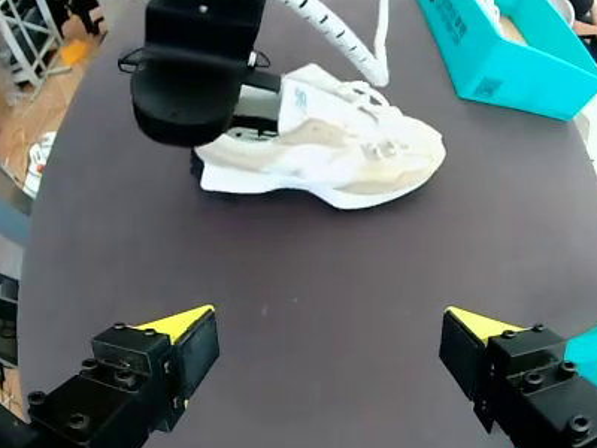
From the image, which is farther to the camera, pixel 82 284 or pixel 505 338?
pixel 82 284

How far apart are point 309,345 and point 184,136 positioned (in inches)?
9.32

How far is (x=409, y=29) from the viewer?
19.26 inches

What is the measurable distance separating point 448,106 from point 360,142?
247 millimetres

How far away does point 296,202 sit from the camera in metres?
0.36

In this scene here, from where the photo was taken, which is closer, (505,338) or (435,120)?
(505,338)

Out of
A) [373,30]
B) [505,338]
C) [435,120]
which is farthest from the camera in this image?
[373,30]

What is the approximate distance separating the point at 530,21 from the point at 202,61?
78.8 centimetres

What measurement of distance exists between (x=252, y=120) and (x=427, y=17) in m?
0.49

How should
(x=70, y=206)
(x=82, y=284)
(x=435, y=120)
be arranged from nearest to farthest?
1. (x=82, y=284)
2. (x=70, y=206)
3. (x=435, y=120)

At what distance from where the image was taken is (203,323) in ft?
0.34

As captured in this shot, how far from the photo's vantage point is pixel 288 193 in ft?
1.18

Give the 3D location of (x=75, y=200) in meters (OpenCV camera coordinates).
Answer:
(-0.297, -0.023, 0.340)

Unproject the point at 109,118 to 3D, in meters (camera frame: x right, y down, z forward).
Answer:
(-0.282, -0.146, 0.383)

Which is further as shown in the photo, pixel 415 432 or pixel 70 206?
pixel 70 206

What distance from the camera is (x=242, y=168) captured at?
11.93 inches

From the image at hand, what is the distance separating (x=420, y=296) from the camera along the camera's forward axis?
12.96 inches

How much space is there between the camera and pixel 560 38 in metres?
0.40

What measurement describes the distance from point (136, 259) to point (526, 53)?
58.4cm

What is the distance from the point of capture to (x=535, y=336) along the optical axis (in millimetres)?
66

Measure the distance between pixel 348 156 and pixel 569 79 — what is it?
44.7cm

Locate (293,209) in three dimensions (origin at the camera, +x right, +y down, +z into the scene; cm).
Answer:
(-0.6, -1.6, 35.5)

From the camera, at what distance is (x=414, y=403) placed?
0.29m
